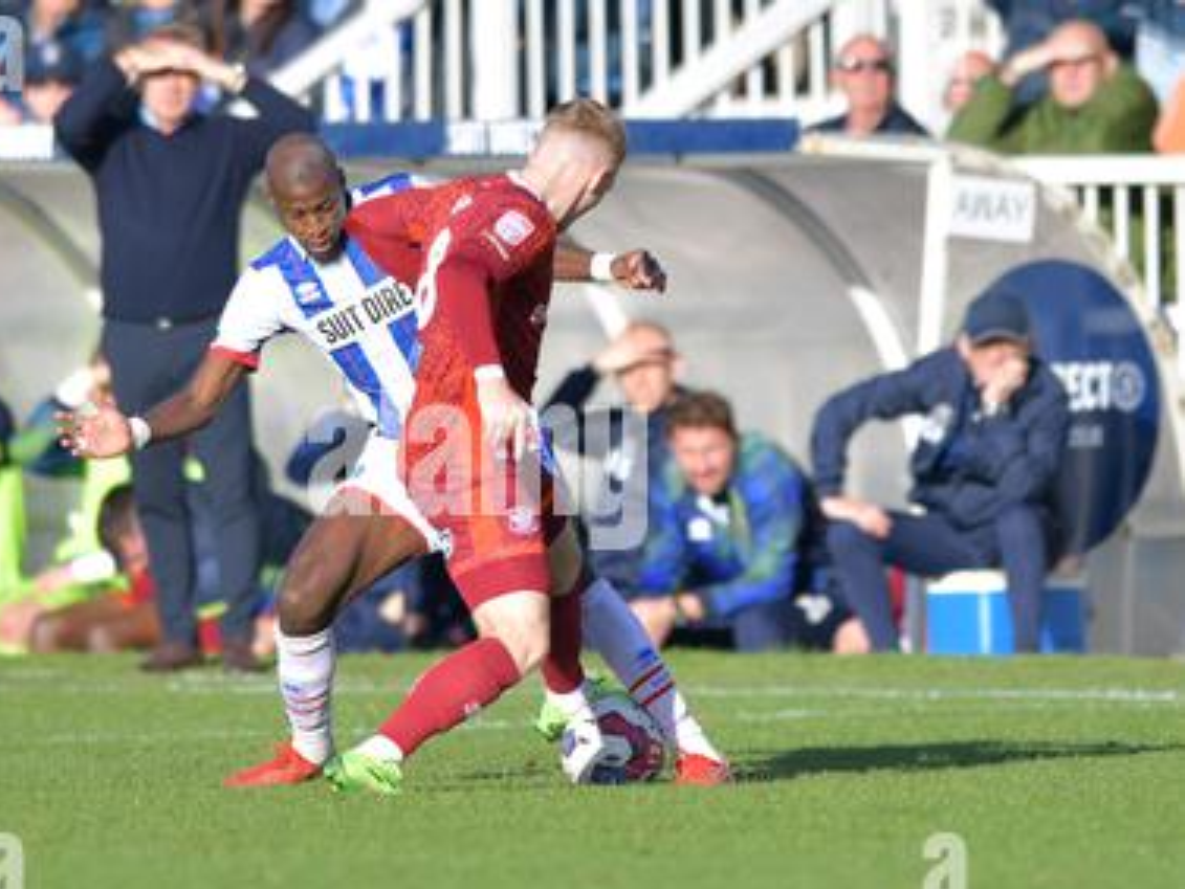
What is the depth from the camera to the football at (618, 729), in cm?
1154.7
